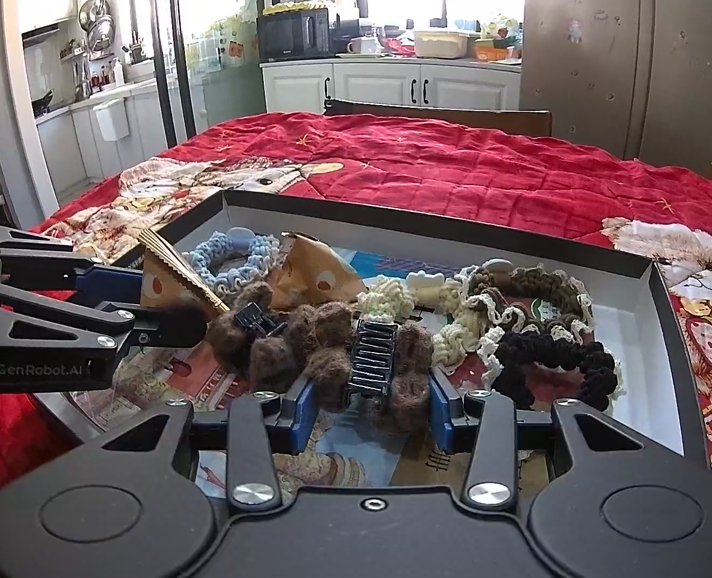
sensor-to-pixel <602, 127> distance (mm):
1067
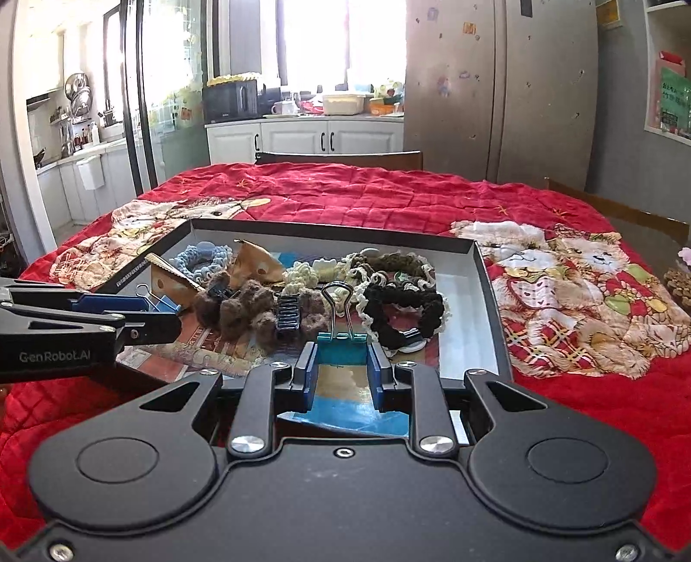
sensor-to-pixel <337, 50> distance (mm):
1884
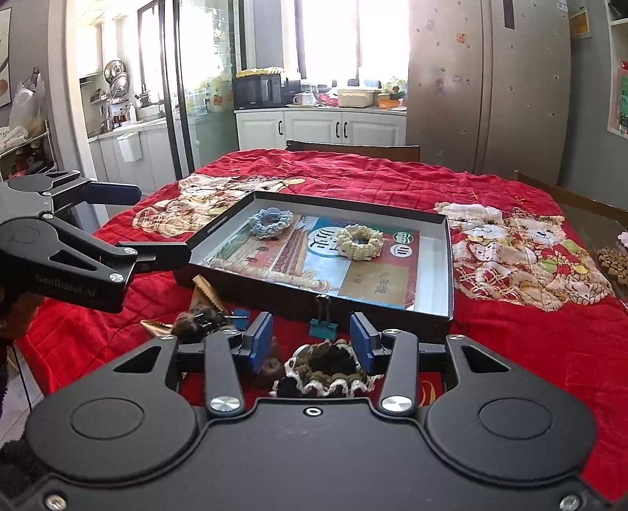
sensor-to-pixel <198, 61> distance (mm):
1796
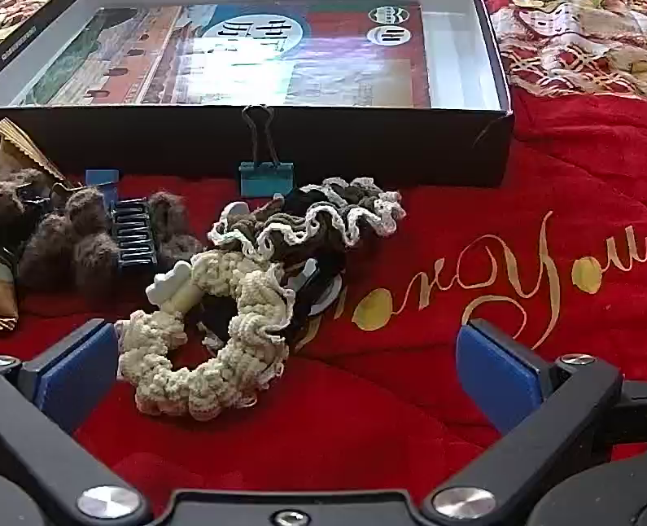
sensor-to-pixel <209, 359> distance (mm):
222
